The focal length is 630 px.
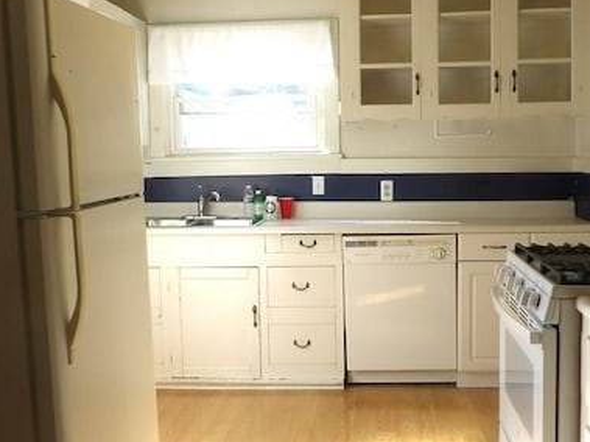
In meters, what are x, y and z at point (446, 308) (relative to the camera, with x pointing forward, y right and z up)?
(3.31, 0.80, -0.46)

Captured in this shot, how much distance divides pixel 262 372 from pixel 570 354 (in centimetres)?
197

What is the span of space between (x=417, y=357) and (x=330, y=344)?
47cm

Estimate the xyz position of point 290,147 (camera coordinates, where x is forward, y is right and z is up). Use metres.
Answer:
(3.86, -0.03, 0.46)

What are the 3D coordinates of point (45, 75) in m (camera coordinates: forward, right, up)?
(1.59, -0.62, 0.37)

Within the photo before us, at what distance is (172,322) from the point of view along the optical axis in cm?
346

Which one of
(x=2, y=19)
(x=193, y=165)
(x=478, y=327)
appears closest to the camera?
(x=2, y=19)

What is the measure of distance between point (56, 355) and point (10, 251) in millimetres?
294

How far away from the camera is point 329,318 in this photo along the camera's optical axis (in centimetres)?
338

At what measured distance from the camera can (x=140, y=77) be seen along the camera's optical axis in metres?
3.80

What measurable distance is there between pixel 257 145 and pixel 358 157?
2.06 feet

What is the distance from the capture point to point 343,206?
3806 millimetres

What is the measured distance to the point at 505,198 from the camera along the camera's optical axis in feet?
12.1

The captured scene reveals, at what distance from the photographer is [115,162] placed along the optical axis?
1977mm

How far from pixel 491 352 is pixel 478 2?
6.24ft

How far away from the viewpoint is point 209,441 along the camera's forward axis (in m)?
2.88

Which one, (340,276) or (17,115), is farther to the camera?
(340,276)

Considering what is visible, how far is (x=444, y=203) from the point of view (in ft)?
12.3

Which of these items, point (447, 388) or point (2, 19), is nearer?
point (2, 19)

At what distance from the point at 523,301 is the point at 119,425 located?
4.30 feet

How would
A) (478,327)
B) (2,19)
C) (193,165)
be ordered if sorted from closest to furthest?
1. (2,19)
2. (478,327)
3. (193,165)

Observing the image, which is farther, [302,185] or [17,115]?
[302,185]

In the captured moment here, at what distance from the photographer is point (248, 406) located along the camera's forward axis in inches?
127
